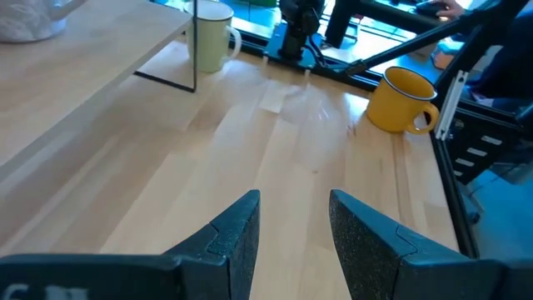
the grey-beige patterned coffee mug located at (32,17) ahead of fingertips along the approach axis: 22.6 centimetres
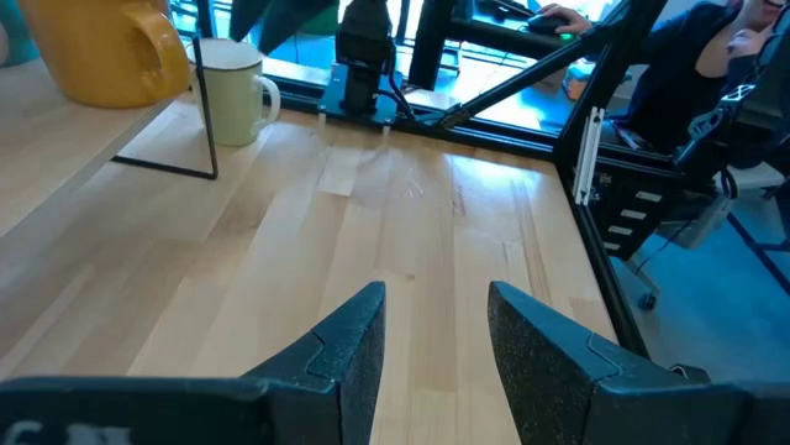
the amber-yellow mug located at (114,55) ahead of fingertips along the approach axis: 24.4 centimetres
